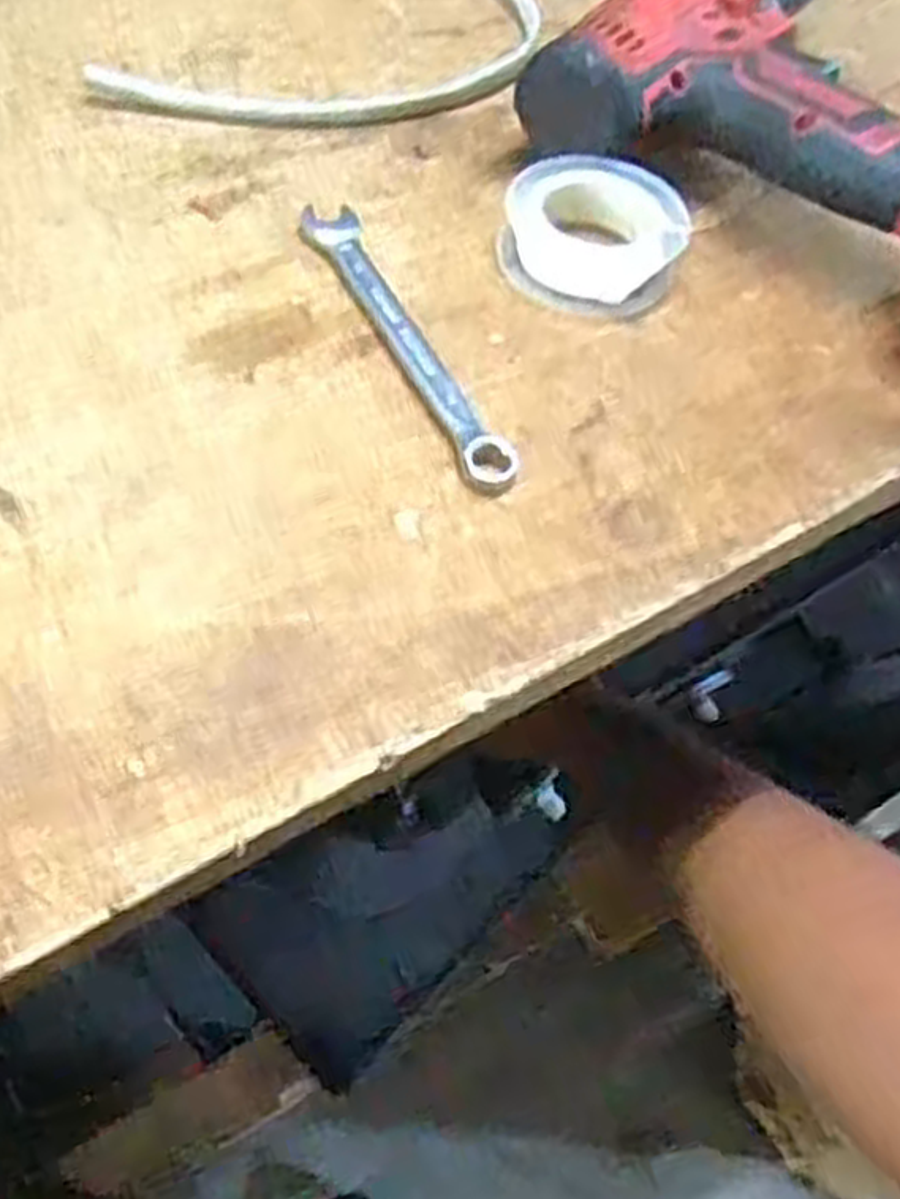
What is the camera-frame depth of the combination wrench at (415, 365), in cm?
36.6
